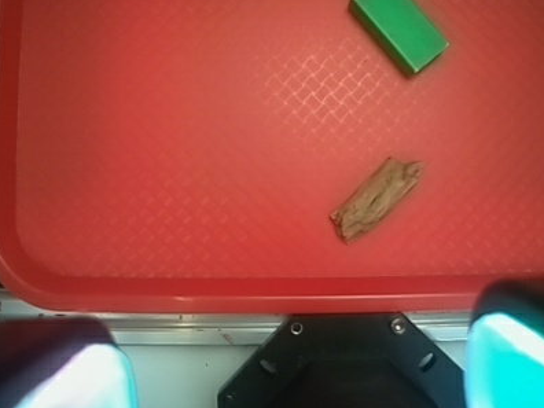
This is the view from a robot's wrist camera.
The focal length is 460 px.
The point at (15, 83) lies at roughly 12.1 inches from the camera.
The point at (482, 8) is at a depth of 11.5 inches.
The image puts the green block seen at (400, 25) at a depth of 11.2 inches.
The point at (165, 100) has a depth from the camera of 12.0 inches.
In this image, the depth of the point at (345, 83) is roughly 11.7 inches.
A straight line from the point at (165, 100) to the green block seen at (400, 25) would be 6.5 inches long.
The distance from the point at (482, 8) to the point at (393, 318) is 8.6 inches.
